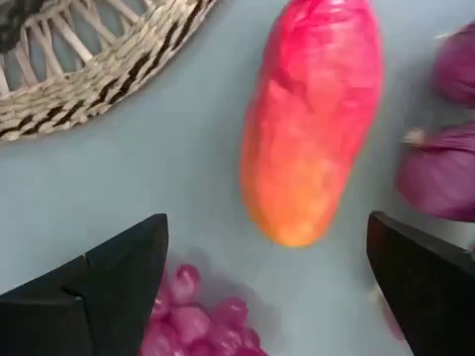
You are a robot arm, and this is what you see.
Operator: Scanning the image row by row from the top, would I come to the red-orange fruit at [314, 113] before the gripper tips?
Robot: yes
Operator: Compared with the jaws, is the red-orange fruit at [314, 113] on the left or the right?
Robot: right
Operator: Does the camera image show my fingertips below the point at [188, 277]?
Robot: no
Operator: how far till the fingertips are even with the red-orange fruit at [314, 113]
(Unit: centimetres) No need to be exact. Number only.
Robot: 3
